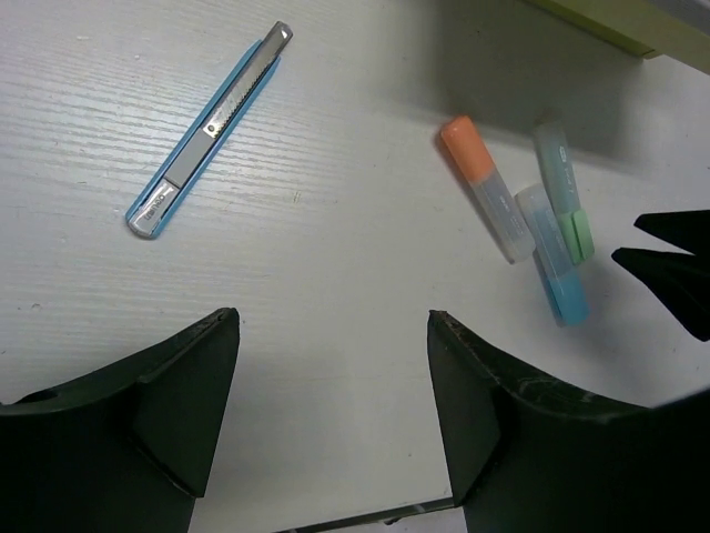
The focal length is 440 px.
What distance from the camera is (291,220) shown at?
257 mm

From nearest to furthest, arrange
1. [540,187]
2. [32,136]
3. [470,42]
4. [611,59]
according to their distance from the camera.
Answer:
[32,136]
[470,42]
[540,187]
[611,59]

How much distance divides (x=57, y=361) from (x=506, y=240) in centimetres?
29.4

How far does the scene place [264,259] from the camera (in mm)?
251

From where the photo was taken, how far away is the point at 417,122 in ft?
0.960

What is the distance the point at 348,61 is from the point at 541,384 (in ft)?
0.795

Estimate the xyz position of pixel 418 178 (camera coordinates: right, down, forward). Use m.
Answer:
(0.049, -0.063, 0.295)

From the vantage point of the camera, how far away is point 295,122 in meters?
0.256

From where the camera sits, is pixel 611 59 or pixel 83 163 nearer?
pixel 83 163

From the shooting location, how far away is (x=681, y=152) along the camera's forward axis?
16.96 inches

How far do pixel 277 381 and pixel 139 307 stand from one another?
8.8cm

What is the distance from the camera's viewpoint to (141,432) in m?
0.081

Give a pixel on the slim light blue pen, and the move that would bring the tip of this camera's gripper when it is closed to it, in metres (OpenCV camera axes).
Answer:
(212, 128), offset (-0.066, -0.092, 0.080)

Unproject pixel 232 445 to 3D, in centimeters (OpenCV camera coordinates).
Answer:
(-6.5, 10.0, 24.8)

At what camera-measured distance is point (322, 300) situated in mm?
268

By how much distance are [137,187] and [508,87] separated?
27.0cm

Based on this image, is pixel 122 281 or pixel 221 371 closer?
pixel 221 371

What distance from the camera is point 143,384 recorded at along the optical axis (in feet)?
0.273
